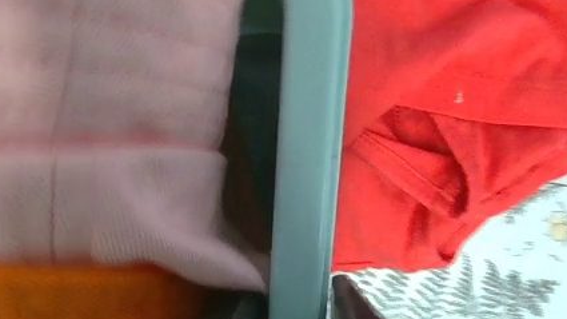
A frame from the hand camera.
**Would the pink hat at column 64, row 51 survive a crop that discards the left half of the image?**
no

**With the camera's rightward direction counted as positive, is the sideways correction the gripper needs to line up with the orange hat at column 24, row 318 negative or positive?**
negative

